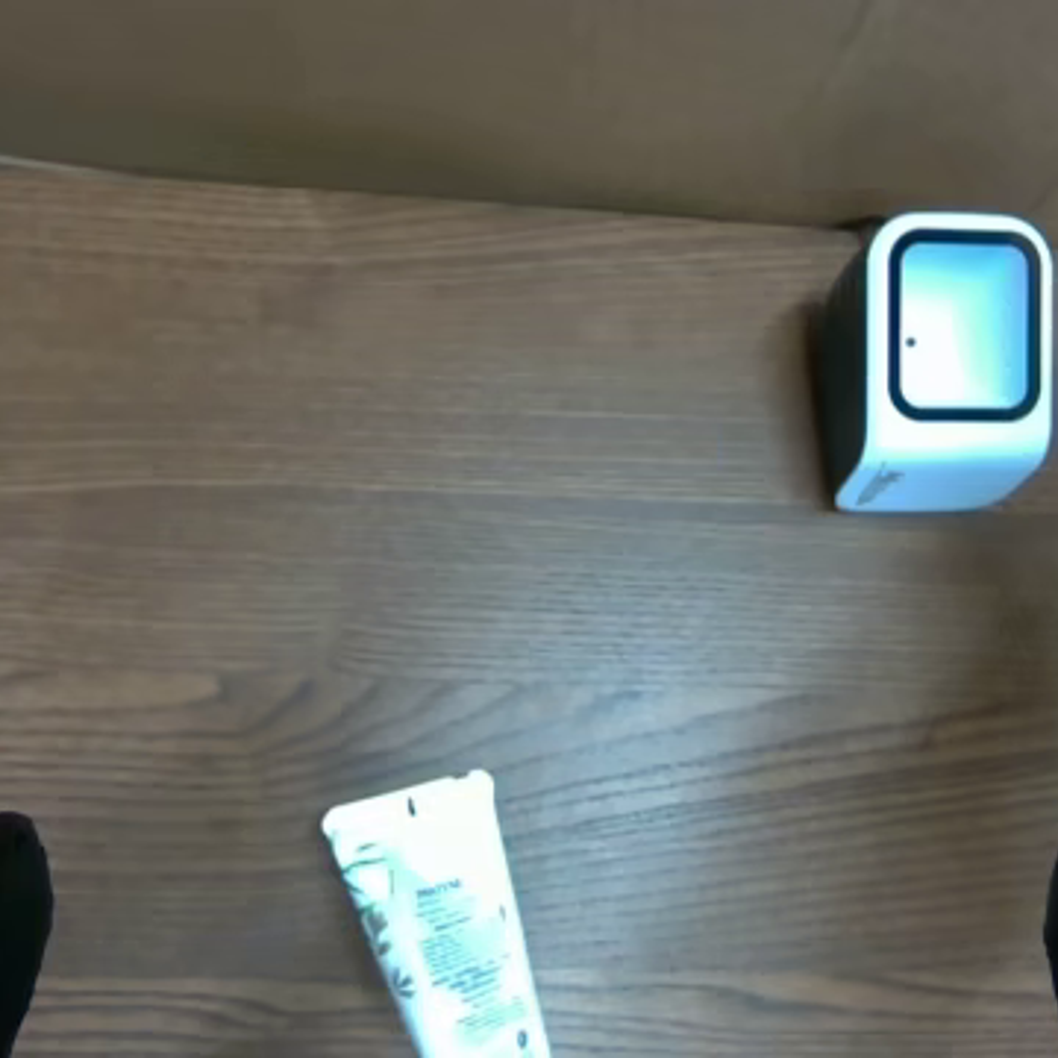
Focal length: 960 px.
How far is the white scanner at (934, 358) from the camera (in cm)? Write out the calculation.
Real span ≈ 13.7 cm
Opposite edges: (934, 213), (934, 509)
Span in the image = 509 - 213 = 296 px
Distance = focal length · real span / span in the image = 960 · 13.7 / 296 = 44.4 cm
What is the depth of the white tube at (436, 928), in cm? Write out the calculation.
Real span ≈ 5.9 cm
Opposite edges: (371, 943), (515, 912)
Span in the image = √((515 - 371)² + (943 - 912)²) = 147 px
Distance = focal length · real span / span in the image = 960 · 5.9 / 147 = 38.5 cm
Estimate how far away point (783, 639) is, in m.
0.45
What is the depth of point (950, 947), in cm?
41.8
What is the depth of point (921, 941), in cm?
41.8
